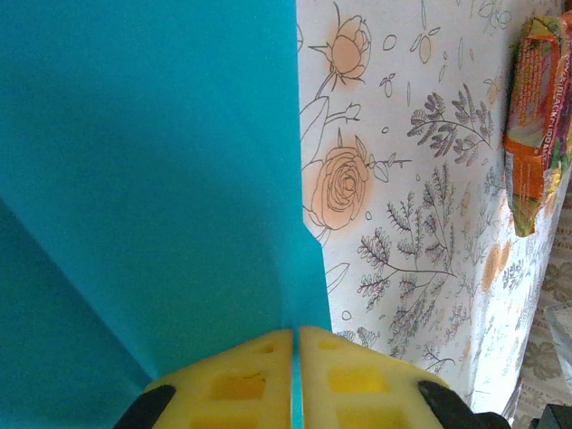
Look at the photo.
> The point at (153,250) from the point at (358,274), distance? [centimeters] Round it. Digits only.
8
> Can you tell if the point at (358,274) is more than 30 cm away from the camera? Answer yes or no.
no
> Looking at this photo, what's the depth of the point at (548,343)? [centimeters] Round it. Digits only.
58
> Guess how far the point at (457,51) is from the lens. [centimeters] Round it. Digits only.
15
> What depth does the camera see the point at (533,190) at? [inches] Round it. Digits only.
9
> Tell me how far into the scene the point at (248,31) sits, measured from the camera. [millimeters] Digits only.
73
